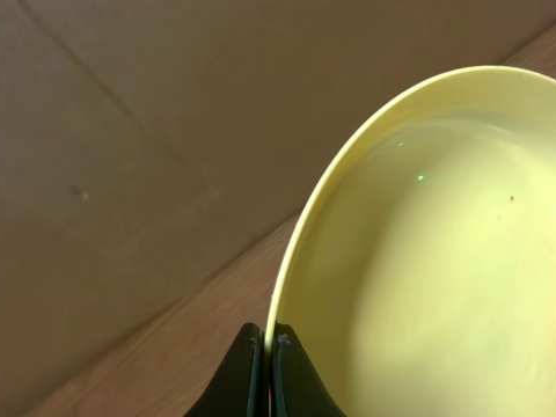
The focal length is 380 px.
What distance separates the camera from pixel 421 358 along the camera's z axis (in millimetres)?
130

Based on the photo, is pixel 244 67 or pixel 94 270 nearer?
pixel 244 67

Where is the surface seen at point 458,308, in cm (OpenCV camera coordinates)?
(6.5, 3.6, 13.6)

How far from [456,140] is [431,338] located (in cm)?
7.1

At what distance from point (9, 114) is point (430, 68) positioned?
1.496ft

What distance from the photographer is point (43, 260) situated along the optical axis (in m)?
0.424

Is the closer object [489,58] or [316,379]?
[316,379]

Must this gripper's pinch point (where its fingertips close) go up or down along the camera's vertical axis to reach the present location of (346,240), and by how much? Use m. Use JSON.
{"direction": "up", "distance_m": 0.023}

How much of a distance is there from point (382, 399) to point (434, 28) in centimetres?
43.4

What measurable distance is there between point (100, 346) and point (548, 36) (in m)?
0.749

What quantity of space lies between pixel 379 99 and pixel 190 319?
38.6cm

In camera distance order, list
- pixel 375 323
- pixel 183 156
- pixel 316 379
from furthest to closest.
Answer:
pixel 183 156 > pixel 375 323 > pixel 316 379

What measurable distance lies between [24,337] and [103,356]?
0.392 ft

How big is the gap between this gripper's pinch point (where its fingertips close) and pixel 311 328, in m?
0.024

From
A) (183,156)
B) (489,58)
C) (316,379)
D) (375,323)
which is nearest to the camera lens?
(316,379)

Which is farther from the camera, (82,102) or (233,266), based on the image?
(233,266)

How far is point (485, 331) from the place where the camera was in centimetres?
13.9

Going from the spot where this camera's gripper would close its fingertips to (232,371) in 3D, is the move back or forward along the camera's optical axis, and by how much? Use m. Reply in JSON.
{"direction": "back", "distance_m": 0.027}

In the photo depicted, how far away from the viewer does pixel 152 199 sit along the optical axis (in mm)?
430

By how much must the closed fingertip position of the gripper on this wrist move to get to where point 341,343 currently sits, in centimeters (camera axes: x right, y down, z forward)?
(2.4, 0.9, 2.6)

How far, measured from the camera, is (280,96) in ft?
1.356

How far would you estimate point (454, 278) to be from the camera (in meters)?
0.136

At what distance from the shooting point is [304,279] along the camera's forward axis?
0.114 meters

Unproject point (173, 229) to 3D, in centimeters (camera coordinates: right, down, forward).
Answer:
(-13.2, 2.7, 47.0)

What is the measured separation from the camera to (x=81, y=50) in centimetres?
31.4

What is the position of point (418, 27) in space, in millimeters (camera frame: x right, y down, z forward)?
(158, -204, 425)

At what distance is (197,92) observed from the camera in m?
0.375
